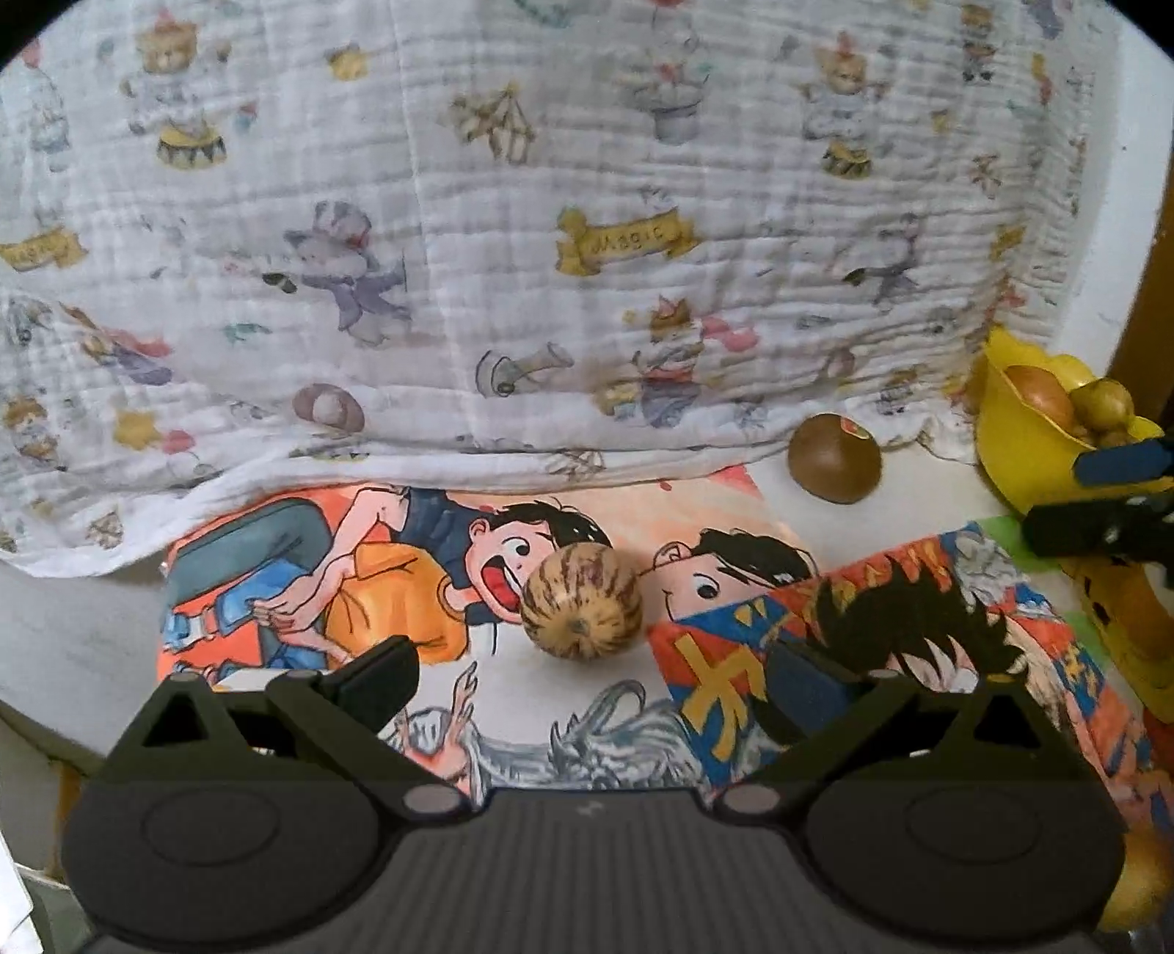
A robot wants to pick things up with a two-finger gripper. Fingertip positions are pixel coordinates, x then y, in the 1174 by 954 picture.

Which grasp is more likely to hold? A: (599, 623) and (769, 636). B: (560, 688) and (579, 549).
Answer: B

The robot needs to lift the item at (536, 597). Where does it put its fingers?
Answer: [[484, 600], [674, 601]]

